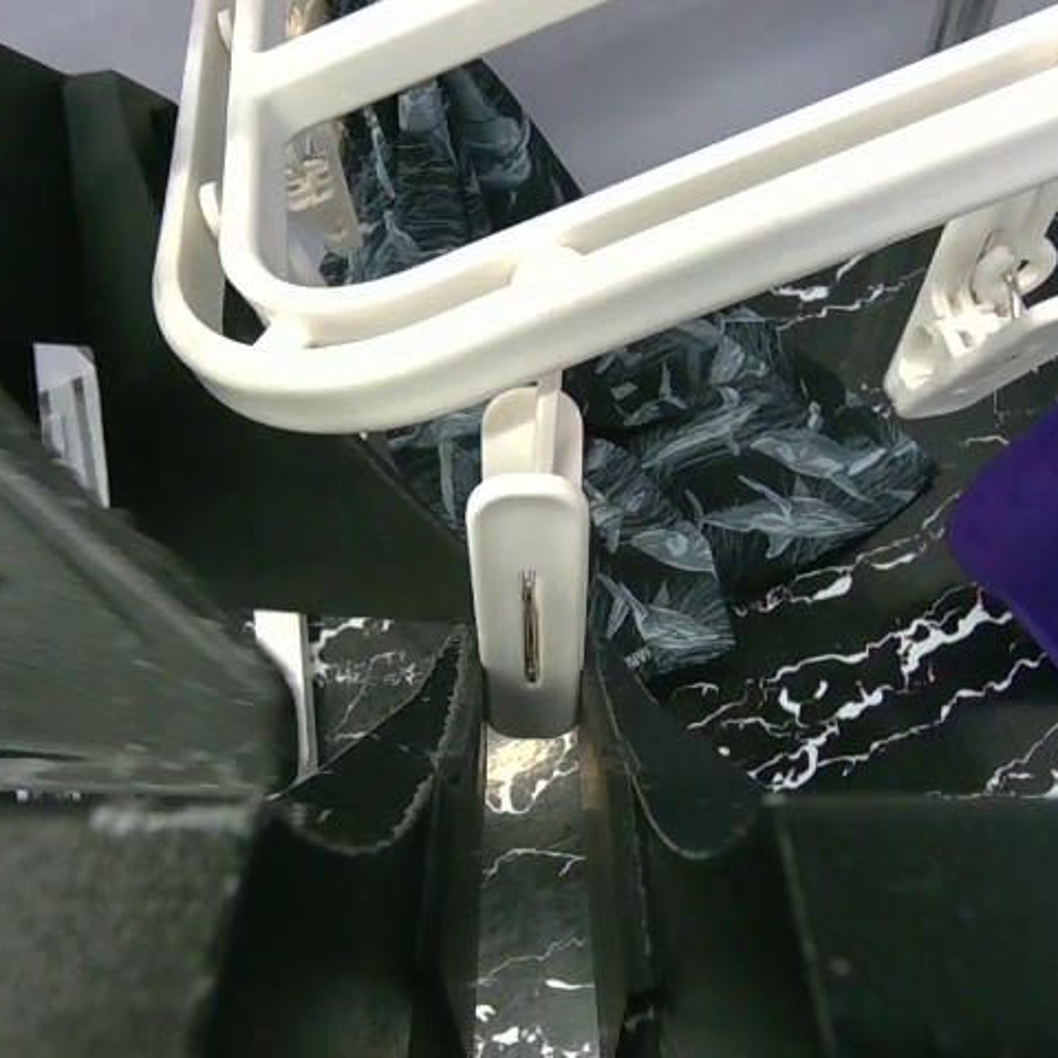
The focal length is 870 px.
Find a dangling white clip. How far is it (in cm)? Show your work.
Location: (527, 508)
Edge pixels: (470, 555), (587, 555)
Apparent size = 587 - 470 = 117 px
Actual size ≈ 1.5 cm
Distance = focal length * actual size / apparent size = 870 * 1.5 / 117 = 11.2 cm
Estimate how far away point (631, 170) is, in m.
0.681
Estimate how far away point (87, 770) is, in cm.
9.3
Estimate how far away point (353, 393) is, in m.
0.107
